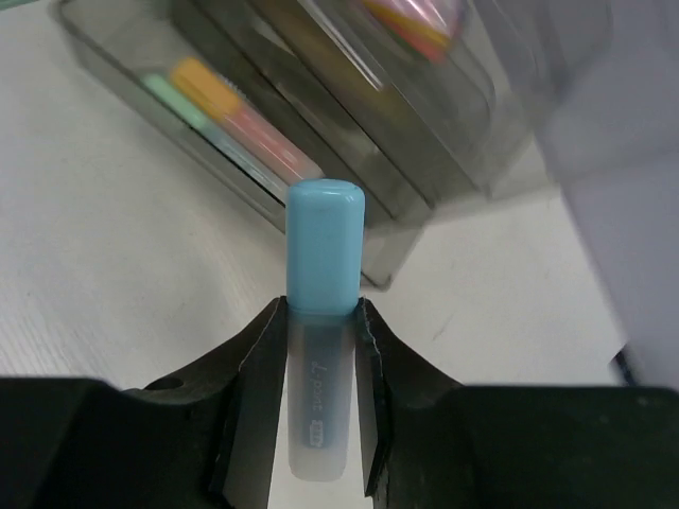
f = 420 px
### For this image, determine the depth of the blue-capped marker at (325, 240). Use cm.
~12.2 centimetres.

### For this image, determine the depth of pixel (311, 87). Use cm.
~27.2 centimetres.

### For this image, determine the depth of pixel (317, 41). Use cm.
~22.7 centimetres.

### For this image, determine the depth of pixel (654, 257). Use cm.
~43.2 centimetres.

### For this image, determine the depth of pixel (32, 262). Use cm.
~28.3 centimetres.

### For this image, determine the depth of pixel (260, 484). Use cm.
~9.1 centimetres.

